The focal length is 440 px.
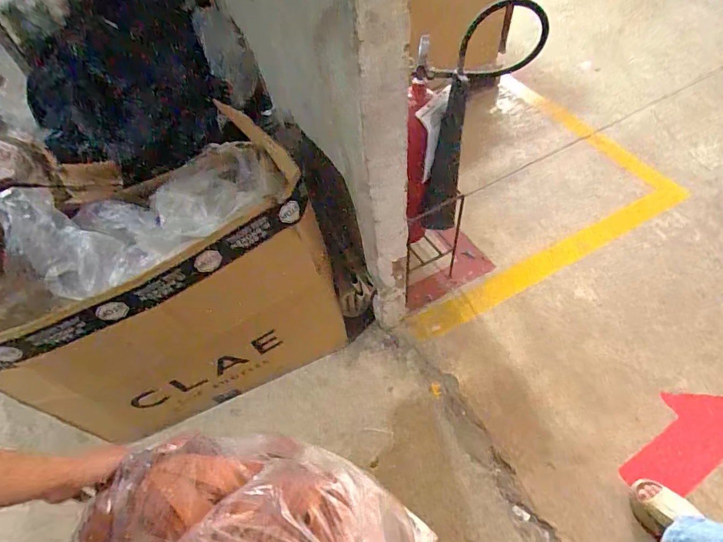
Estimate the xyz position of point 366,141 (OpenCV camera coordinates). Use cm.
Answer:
(1.2, -27.0, 91.1)

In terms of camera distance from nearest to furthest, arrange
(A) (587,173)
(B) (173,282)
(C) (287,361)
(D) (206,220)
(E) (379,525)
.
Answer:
(E) (379,525) < (B) (173,282) < (D) (206,220) < (C) (287,361) < (A) (587,173)

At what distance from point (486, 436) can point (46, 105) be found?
171.5cm

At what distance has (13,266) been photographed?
1101 millimetres

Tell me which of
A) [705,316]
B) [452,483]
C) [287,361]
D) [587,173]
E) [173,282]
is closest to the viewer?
[173,282]

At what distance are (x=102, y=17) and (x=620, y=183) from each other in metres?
1.999

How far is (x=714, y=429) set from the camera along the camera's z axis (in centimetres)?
121.5

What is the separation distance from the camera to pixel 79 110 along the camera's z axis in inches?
58.03

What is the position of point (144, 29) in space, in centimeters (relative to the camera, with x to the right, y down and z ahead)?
(-64.3, -72.2, 134.7)

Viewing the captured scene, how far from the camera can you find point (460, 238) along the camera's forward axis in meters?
1.660

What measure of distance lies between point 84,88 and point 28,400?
0.968 metres

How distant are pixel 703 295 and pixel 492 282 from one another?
76.3cm

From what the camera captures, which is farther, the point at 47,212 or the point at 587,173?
the point at 587,173

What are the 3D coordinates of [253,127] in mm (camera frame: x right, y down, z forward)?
(-290, -391, 1206)

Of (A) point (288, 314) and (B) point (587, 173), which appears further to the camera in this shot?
(B) point (587, 173)

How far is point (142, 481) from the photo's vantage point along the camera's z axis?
0.592 meters

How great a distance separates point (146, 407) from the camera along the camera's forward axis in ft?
4.040

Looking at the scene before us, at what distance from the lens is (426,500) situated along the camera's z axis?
1174 mm

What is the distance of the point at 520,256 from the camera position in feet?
5.567

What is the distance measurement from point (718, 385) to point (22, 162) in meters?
2.748

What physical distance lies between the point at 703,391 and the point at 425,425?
2.862 feet

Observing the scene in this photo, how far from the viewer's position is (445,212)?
134.8 centimetres

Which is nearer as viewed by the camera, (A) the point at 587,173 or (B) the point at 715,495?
(B) the point at 715,495
